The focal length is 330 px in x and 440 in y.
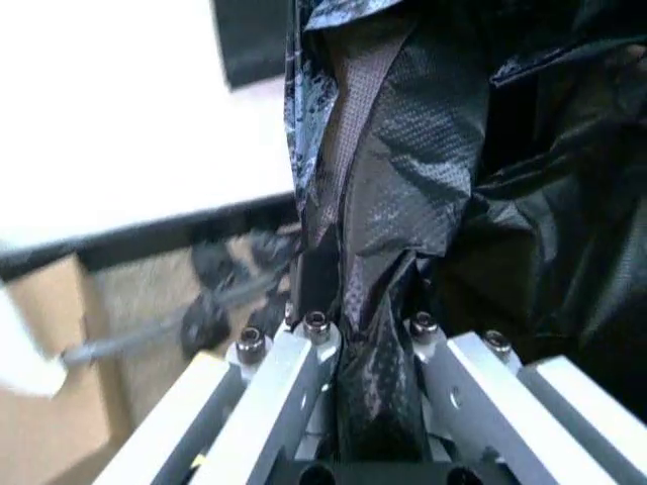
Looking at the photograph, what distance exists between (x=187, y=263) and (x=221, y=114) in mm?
179

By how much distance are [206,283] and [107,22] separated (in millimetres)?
248

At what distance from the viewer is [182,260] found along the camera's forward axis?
460 millimetres

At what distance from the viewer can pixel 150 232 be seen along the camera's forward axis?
0.425m

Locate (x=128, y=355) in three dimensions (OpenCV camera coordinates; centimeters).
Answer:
(-23.5, 9.9, 39.2)

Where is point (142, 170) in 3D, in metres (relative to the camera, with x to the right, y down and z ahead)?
(-0.206, -0.064, 0.368)

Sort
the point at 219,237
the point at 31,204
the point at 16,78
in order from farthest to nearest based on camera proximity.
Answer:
the point at 219,237 → the point at 31,204 → the point at 16,78

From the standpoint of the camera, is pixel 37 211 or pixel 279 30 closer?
pixel 279 30

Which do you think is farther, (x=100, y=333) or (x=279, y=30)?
(x=100, y=333)

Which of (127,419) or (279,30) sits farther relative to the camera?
(127,419)

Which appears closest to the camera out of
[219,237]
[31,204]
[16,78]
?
[16,78]

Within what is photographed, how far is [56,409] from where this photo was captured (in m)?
0.311

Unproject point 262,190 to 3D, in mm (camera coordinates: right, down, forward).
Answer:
(-82, -56, 443)

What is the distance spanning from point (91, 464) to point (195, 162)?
0.822 feet

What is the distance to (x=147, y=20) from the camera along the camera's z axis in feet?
0.935

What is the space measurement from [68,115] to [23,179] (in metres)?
0.079

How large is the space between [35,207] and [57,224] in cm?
2.5

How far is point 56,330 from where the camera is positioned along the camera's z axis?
34.9 cm

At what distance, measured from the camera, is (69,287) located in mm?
375

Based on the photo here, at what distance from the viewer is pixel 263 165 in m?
0.419

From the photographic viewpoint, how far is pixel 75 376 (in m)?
0.328

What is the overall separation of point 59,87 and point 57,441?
24.4cm

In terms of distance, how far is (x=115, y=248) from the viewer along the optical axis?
422 millimetres
